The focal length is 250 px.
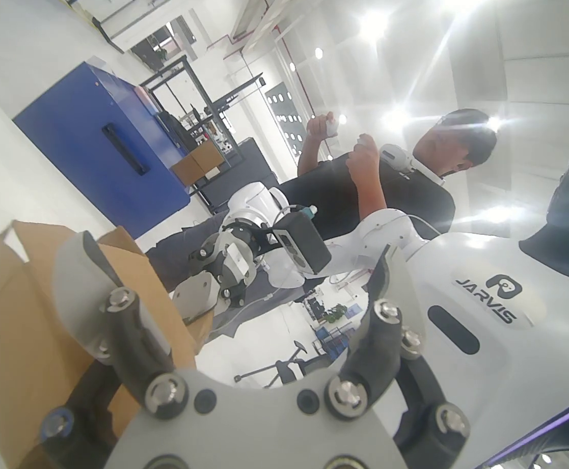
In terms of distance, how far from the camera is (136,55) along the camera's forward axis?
5589 mm

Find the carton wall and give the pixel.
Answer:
[6, 310]

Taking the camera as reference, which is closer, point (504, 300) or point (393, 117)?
point (504, 300)

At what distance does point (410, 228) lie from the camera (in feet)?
1.641

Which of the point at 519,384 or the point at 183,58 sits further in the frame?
the point at 183,58

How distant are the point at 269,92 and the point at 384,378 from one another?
24.607 feet

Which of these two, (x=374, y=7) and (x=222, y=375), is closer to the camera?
(x=222, y=375)

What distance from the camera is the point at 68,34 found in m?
3.018

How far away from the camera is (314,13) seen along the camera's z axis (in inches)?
221.03

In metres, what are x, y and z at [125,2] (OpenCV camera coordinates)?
(-3.198, -4.734, 4.289)

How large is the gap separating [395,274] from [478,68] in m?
5.808

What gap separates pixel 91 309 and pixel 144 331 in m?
0.019

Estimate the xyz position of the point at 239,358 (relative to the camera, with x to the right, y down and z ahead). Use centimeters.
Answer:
(-44.5, 124.1, 239.0)

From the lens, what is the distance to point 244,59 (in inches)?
262.25

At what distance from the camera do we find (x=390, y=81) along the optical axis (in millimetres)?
5105

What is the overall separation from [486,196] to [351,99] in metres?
3.666

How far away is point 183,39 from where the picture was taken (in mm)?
5781

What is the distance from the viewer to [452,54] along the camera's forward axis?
4.256 m
